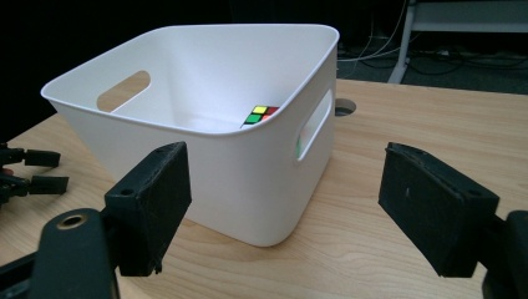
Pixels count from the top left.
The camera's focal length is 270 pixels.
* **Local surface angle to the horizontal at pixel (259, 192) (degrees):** 87°
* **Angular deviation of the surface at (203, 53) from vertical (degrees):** 3°
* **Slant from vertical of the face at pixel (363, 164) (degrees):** 90°
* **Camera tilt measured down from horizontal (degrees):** 40°
